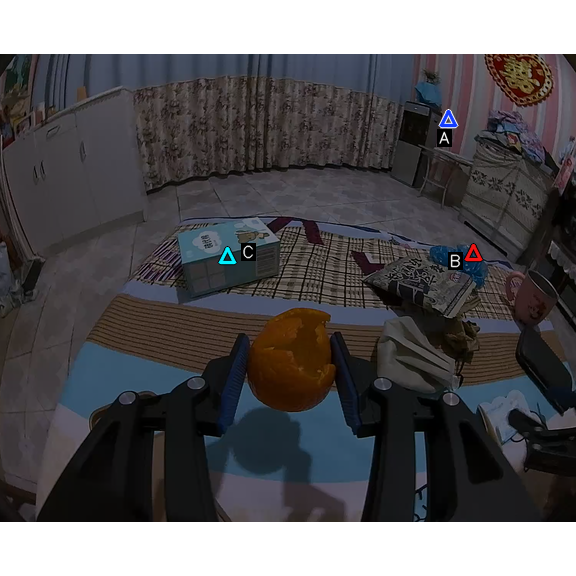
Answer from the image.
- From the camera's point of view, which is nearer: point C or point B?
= point C
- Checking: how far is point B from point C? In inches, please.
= 13.9
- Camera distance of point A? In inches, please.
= 66.2
